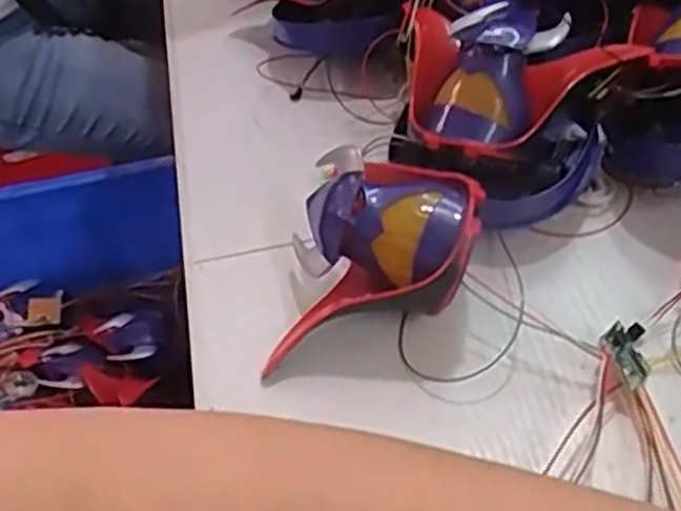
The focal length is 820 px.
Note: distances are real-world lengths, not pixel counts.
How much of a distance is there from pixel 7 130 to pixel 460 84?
675 millimetres

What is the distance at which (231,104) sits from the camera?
508 mm

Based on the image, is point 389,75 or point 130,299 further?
point 130,299

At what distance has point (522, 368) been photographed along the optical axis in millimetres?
347

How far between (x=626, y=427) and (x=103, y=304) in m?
0.525

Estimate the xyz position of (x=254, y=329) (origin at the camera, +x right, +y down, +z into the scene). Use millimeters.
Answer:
(-39, 34, 373)

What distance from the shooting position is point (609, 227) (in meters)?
0.405

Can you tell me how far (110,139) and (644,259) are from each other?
0.651 meters

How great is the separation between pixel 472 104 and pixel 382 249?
0.096 m

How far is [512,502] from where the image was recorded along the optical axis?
0.201 meters

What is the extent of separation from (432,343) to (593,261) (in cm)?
9.5

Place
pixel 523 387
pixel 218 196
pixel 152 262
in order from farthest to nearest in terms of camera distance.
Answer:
pixel 152 262 > pixel 218 196 > pixel 523 387

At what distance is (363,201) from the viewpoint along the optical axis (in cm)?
35.0

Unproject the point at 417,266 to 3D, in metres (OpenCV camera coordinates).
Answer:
(0.032, 0.005, 0.341)

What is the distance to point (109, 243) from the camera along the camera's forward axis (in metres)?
0.723

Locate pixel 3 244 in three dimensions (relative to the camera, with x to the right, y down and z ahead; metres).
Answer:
(-0.287, -0.009, 0.705)

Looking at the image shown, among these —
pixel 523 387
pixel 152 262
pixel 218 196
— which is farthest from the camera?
pixel 152 262

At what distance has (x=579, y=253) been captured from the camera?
396 millimetres

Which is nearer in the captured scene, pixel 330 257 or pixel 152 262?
pixel 330 257

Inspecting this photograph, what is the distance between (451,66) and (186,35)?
0.245m

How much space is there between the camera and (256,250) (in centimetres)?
41.5

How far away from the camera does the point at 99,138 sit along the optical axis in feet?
2.942

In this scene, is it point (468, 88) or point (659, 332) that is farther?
point (468, 88)
